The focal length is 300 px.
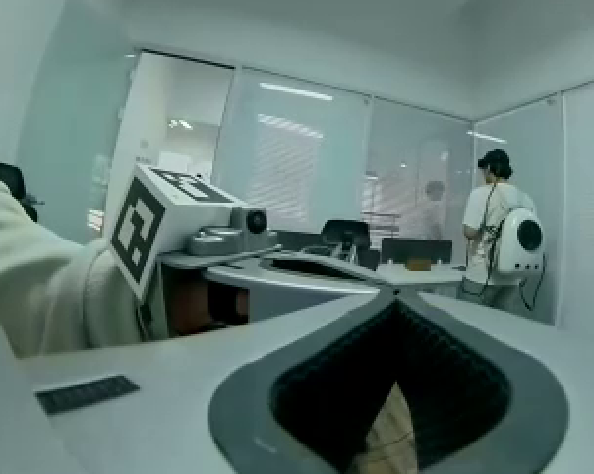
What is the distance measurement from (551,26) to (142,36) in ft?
11.353

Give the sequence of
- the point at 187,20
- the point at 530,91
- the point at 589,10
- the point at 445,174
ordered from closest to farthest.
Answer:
the point at 589,10 < the point at 530,91 < the point at 187,20 < the point at 445,174

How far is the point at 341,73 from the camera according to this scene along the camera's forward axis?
7.627 ft

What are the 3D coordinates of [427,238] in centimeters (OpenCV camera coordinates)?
(120.1, 6.2, 264.1)

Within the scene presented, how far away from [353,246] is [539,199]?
5.063ft

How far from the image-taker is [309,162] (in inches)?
96.65

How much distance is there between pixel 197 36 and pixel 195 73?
32.3 cm

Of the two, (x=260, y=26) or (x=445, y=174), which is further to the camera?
(x=445, y=174)

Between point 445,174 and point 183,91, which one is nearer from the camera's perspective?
point 183,91

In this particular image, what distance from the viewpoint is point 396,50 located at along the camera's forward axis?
7.564ft

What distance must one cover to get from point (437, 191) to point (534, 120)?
1.135m

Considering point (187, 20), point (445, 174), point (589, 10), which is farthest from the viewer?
point (445, 174)

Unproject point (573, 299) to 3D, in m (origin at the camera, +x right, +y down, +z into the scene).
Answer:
(1.847, 0.598, 1.561)

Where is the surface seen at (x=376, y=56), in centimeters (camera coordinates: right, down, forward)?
(66.0, -164.6, 230.9)

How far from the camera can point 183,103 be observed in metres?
2.305

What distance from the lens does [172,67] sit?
7.346ft

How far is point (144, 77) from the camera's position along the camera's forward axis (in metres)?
2.202

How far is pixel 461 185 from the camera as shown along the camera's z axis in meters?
2.631

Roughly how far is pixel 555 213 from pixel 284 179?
2.175m

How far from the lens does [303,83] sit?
7.668ft

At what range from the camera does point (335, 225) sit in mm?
1874

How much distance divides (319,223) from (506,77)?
221.1cm

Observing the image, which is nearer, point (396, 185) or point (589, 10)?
point (589, 10)
